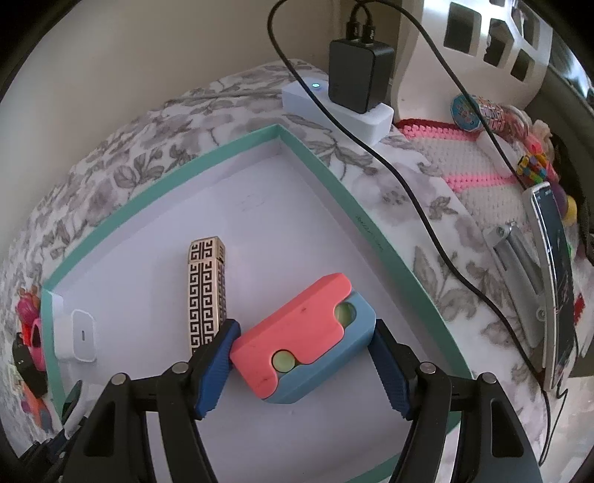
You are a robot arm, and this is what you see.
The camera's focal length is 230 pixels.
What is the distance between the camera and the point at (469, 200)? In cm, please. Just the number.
17.0
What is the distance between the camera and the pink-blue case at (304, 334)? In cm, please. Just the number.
9.9
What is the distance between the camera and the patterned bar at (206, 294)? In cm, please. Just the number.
11.8
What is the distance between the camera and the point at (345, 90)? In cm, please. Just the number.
15.0
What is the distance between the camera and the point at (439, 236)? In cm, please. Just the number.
14.4
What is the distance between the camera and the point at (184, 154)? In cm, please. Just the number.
19.3
